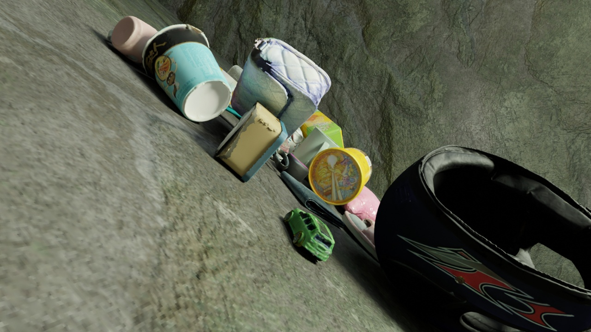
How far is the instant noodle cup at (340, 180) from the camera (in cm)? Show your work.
Edges: (308, 174), (371, 174)
Physical size: about 13.4 cm
Size in pixels = 371 - 308 = 63 px
Focal length: about 420 px
Depth = focal length * physical size / size in pixels = 420 * 13.4 / 63 = 89.3 cm
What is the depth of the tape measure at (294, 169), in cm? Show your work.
Edges: (286, 155), (308, 173)
Physical size: about 5.6 cm
Size in pixels = sqrt((308 - 286)^2 + (173 - 155)^2) = 28 px
Depth = focal length * physical size / size in pixels = 420 * 5.6 / 28 = 84.0 cm
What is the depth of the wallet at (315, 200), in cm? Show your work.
Edges: (280, 176), (344, 226)
Physical size: about 14.7 cm
Size in pixels = sqrt((344 - 280)^2 + (226 - 176)^2) = 81 px
Depth = focal length * physical size / size in pixels = 420 * 14.7 / 81 = 76.2 cm
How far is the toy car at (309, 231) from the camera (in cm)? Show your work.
Edges: (284, 216), (333, 248)
Physical size: about 7.0 cm
Size in pixels = sqrt((333 - 284)^2 + (248 - 216)^2) = 59 px
Depth = focal length * physical size / size in pixels = 420 * 7.0 / 59 = 49.8 cm
